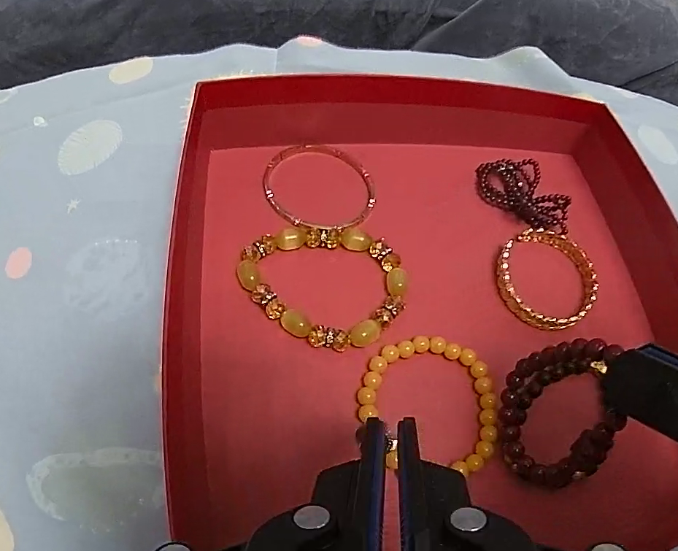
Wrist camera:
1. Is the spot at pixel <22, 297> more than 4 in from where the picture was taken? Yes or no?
Yes.
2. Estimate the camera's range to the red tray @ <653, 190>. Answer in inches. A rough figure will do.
8
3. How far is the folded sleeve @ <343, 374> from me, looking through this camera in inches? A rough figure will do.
No folded sleeve in view.
